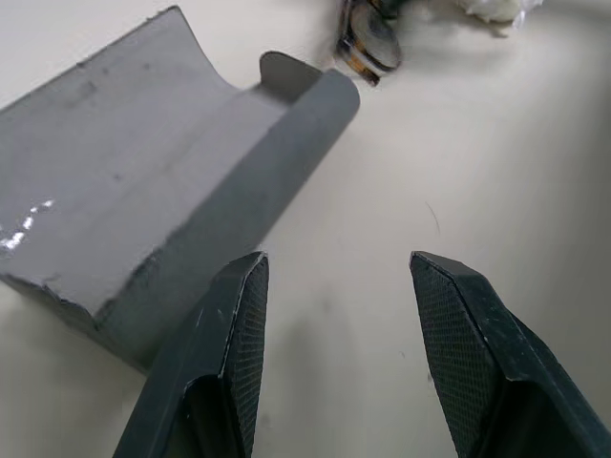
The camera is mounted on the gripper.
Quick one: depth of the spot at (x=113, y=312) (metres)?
Somewhere near 0.100 m.
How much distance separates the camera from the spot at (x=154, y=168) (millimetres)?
176 mm from the camera.
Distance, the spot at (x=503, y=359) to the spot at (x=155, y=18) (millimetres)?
Straight line: 213 mm.
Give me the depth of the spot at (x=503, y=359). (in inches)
Close to 2.4 in.
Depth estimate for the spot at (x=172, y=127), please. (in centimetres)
About 19.3 cm from the camera.
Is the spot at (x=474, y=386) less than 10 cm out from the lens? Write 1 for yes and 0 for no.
1
